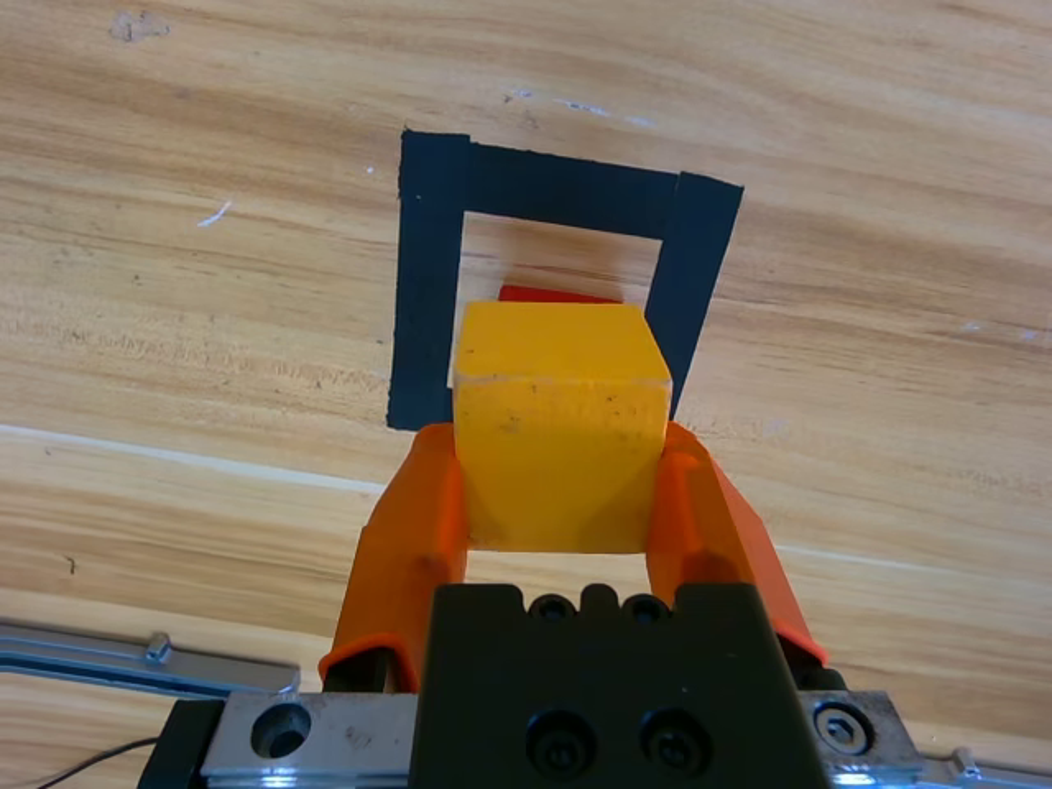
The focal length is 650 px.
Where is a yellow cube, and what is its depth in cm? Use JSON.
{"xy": [561, 385], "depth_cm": 12.1}
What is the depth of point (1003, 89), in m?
0.17
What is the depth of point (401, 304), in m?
0.21
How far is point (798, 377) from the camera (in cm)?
22.0
